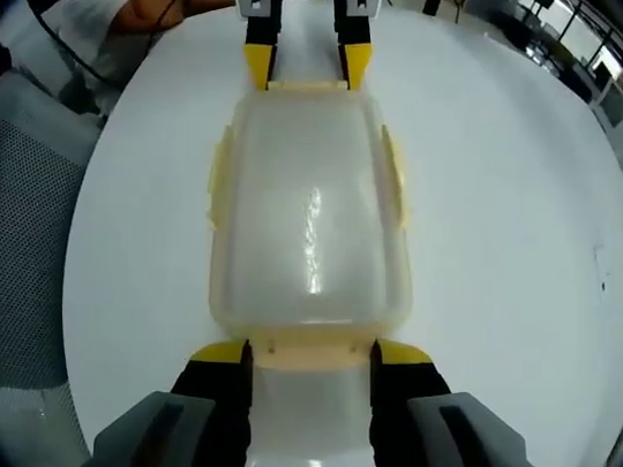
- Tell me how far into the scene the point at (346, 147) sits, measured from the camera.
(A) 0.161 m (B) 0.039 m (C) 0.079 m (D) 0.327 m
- (A) 0.161 m
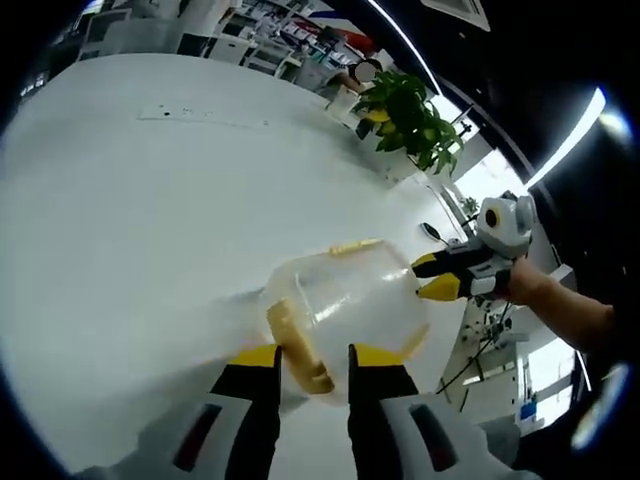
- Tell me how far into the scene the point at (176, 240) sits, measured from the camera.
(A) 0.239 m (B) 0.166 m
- (B) 0.166 m
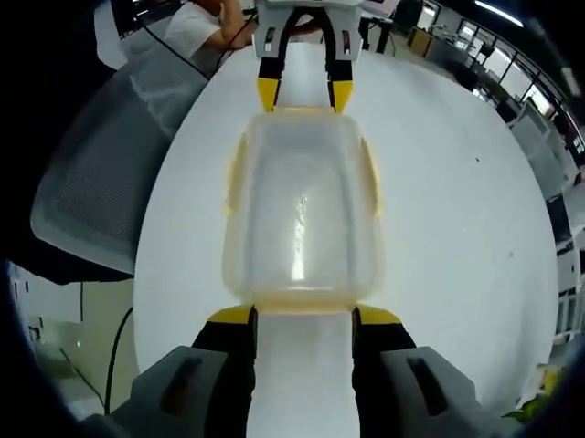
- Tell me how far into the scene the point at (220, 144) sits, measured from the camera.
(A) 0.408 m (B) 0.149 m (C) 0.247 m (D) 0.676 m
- (C) 0.247 m
